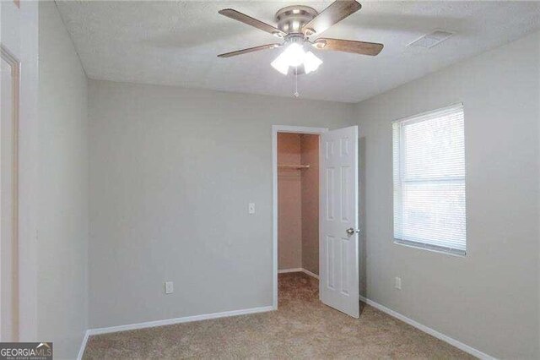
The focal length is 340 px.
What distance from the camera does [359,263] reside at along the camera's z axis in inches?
165

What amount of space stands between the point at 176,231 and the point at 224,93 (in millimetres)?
1581

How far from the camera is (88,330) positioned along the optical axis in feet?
10.4

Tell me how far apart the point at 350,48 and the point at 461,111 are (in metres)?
1.48

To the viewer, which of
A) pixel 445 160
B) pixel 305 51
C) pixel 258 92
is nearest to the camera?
pixel 305 51

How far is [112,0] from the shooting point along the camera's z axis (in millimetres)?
1915

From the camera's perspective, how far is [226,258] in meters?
3.69

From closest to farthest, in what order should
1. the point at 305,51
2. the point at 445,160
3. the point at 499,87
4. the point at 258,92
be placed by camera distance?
the point at 305,51 < the point at 499,87 < the point at 445,160 < the point at 258,92

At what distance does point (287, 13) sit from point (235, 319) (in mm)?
2958

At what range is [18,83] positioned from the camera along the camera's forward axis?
2.46ft

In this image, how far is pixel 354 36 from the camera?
2.41m

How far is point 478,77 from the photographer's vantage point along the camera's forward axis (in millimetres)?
2744

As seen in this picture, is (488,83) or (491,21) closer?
(491,21)

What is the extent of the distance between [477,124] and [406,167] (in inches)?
36.3

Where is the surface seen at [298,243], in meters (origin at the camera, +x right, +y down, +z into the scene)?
(0.47, 1.05, 5.59)

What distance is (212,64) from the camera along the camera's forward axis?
2.93 meters

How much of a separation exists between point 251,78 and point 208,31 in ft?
3.31

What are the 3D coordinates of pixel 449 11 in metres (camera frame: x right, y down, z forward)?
(1.09, -1.02, 2.05)

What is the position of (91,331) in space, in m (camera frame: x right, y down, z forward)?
(-1.69, 1.43, 3.20)

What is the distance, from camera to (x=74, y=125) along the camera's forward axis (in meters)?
2.54

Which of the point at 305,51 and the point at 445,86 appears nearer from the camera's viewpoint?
the point at 305,51

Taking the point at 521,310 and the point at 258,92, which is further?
the point at 258,92

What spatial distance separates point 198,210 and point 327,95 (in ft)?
6.47
